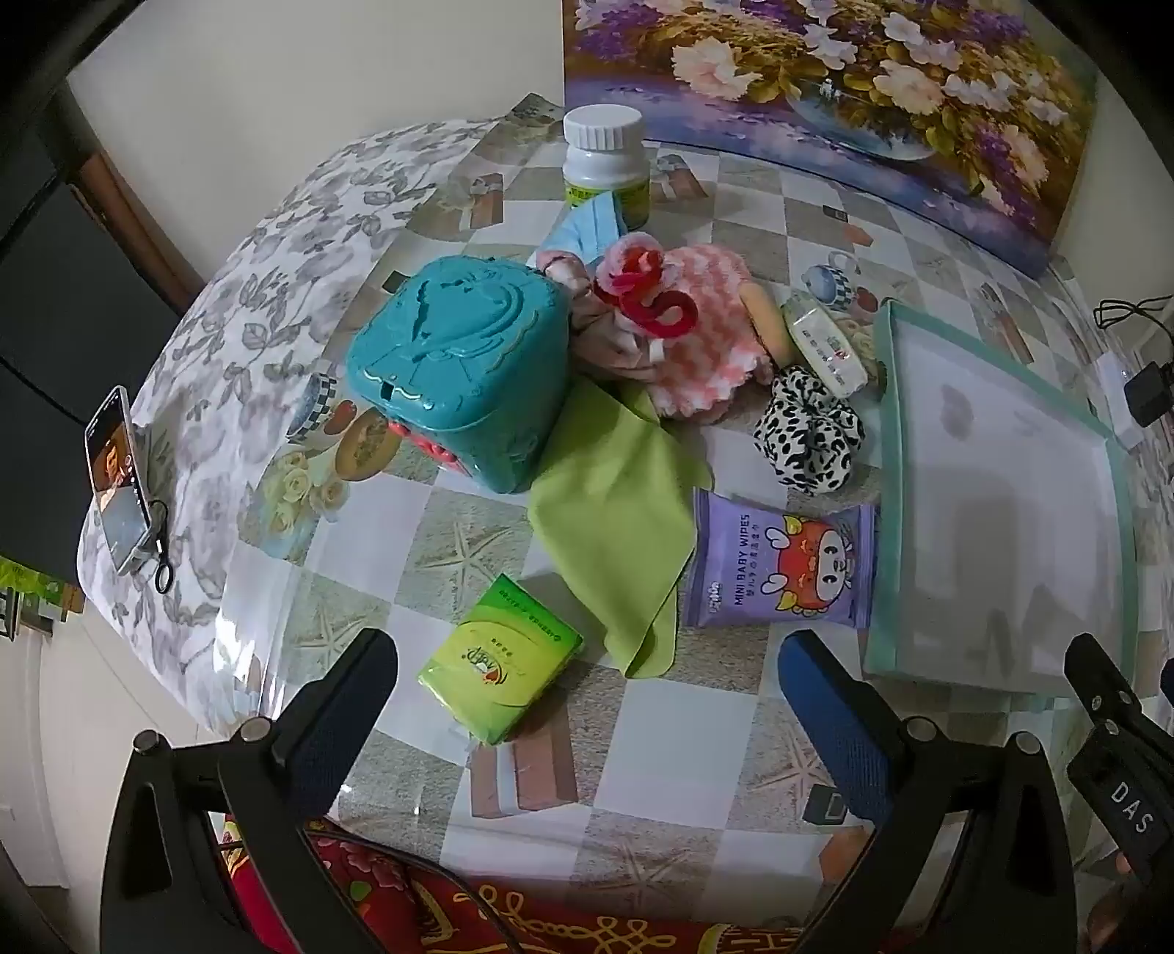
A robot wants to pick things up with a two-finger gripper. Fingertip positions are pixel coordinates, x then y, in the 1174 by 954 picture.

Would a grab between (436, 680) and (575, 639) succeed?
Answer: No

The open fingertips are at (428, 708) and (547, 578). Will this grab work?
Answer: Yes

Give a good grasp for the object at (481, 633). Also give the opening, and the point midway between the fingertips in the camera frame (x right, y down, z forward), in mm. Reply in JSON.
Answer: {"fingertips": [[449, 614], [563, 710]], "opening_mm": 70, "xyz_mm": [-37, 72, 196]}

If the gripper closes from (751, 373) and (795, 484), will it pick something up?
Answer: No

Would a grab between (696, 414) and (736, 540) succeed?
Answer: No

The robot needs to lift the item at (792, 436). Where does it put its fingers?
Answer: [[719, 437], [861, 498]]

